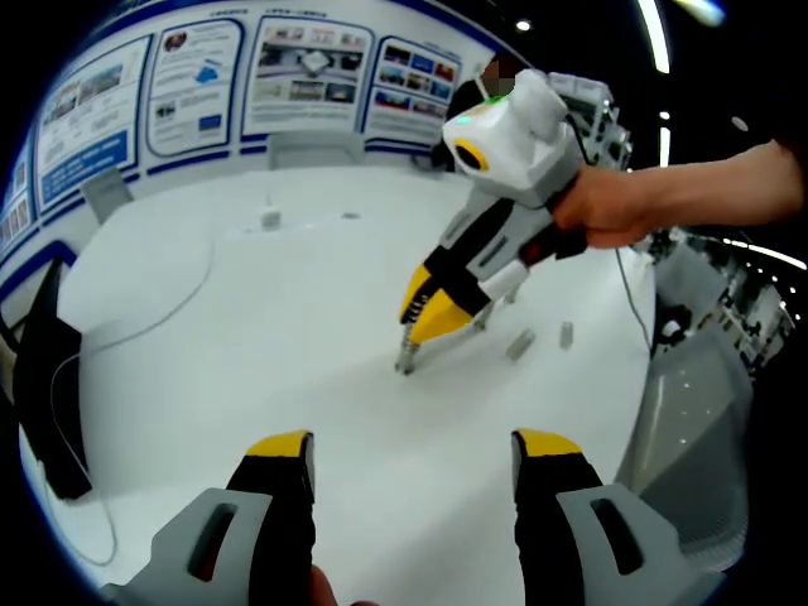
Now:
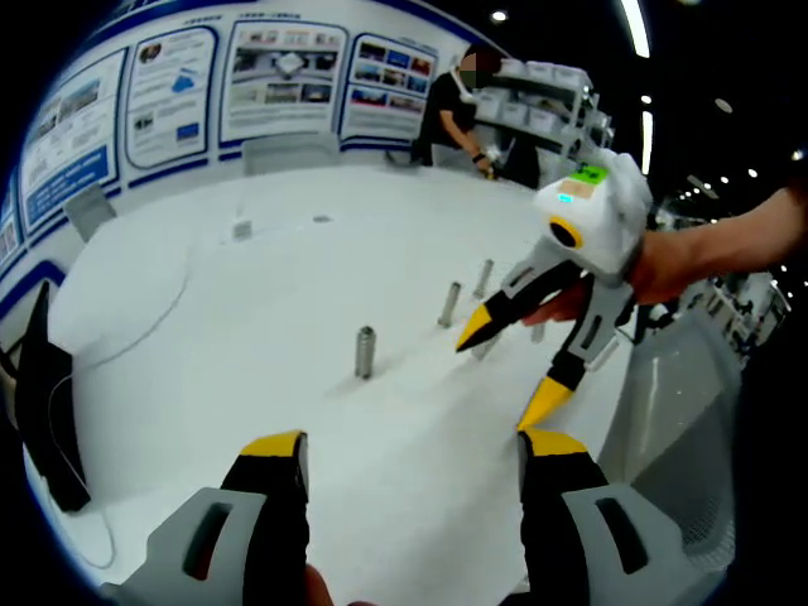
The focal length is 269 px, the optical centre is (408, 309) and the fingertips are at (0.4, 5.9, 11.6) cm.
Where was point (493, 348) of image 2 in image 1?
[525, 353]
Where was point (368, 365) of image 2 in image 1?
[409, 362]
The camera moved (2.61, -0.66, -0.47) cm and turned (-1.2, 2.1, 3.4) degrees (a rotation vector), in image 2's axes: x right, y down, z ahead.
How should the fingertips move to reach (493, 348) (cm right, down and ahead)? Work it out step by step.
Same point in image 1: (525, 353)
Lens distortion: too large to triangulate
Depth by eye ≈ 30.3 cm
Right of the camera ≈ 10.0 cm
Down from the camera ≈ 4.6 cm
Offset = (right, down, depth) − fingertips = (10.0, 4.6, 30.3) − (0.4, 5.9, 11.6) = (9.6, -1.3, 18.7) cm
Is that point where the fingertips would close? no
